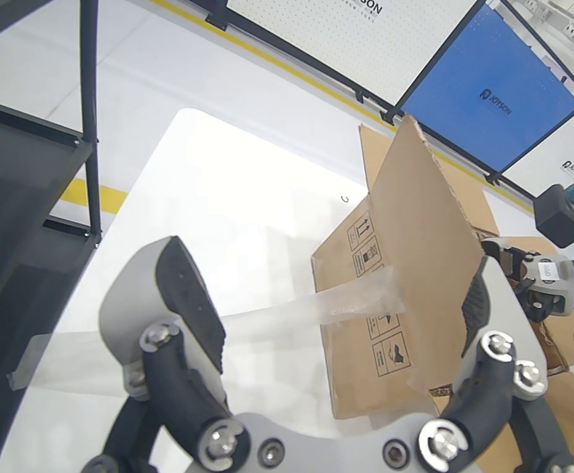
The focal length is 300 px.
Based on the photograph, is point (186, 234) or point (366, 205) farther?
point (186, 234)

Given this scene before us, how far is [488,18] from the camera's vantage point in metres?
1.841

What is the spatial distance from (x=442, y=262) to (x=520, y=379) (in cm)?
16.1

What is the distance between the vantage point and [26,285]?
0.765 meters

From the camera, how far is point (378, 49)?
210.3cm

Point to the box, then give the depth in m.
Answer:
[421, 264], 0.244 m

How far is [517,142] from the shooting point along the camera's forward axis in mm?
2520

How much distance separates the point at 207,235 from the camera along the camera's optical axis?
0.426m

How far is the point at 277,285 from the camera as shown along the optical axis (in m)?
0.427

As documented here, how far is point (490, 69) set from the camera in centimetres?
209.1

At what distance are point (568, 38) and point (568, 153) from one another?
5.403 ft

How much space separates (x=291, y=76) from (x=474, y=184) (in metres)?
1.938

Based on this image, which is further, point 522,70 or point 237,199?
point 522,70

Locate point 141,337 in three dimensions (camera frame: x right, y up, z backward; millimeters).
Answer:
(-38, -26, -81)

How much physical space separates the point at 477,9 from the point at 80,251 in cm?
261.1

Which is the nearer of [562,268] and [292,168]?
[562,268]

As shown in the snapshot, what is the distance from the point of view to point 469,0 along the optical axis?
1781mm

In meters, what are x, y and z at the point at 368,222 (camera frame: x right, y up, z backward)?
(0.098, 0.017, -0.346)
